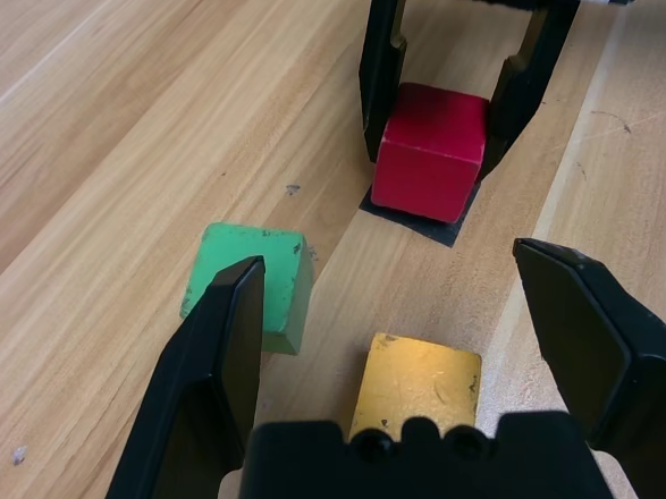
**Nearer to camera: the surface at (664, 465), or the surface at (309, 78)?**
The surface at (664, 465)

**Nearer to camera: the surface at (322, 170), or the surface at (326, 311)?**
The surface at (326, 311)

**Nearer to camera: the surface at (263, 155), or the surface at (454, 216)?**
The surface at (454, 216)

**Estimate how far from the lens the surface at (568, 213) is. Measure in inches. Round it.**
Around 8 inches

